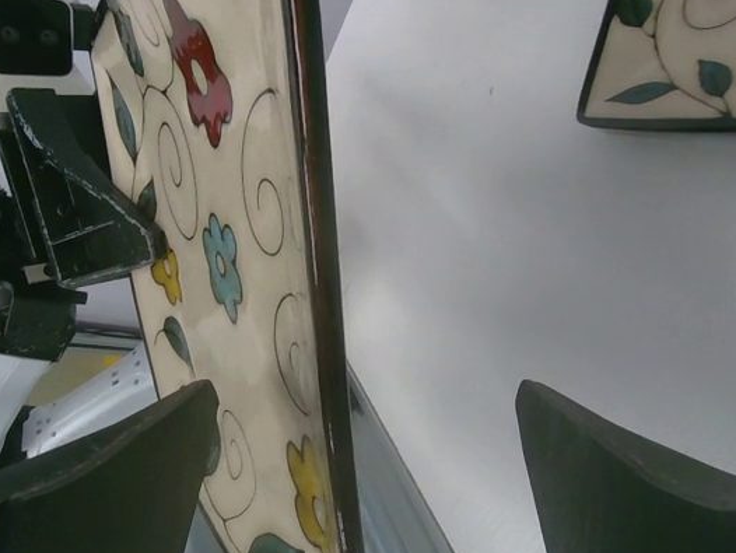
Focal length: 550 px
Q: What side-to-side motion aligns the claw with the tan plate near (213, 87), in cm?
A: left: 4.3 centimeters
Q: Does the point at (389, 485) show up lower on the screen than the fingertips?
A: yes
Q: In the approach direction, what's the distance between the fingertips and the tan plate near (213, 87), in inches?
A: 2.8 inches
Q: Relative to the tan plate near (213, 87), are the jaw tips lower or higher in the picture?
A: lower
